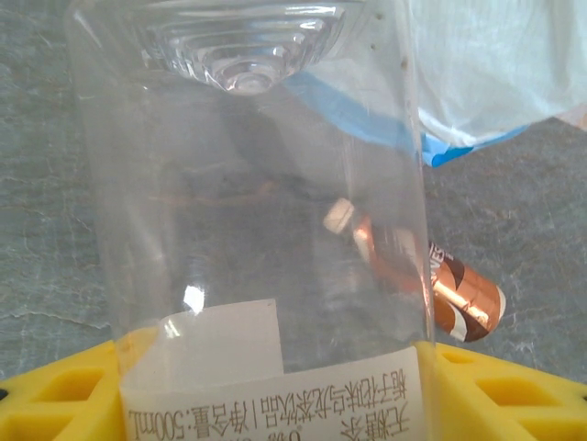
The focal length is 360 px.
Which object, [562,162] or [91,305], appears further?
[562,162]

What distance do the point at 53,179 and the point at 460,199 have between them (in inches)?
15.89

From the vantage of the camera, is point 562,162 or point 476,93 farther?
point 562,162

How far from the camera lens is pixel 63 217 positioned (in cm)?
26.2

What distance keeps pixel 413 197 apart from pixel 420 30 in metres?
0.23

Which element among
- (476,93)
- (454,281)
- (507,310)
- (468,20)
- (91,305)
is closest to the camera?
(468,20)

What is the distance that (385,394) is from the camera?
64mm

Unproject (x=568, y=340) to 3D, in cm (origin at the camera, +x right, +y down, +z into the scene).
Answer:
(30.6, 13.0, 39.2)

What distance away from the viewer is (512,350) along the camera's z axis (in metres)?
0.36

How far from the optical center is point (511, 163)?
1.562ft

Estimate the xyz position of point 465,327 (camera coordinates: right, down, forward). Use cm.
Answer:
(14.3, 8.6, 29.1)

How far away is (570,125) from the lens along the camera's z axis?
571 millimetres

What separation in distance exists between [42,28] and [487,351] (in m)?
0.51

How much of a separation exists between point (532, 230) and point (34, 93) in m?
0.54

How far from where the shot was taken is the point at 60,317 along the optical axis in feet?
0.78

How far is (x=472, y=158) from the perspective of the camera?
1.482 ft

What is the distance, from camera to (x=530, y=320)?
38.4 centimetres

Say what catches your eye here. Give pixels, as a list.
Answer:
- blue band (437,151)
- clear plastic bottle (249,184)
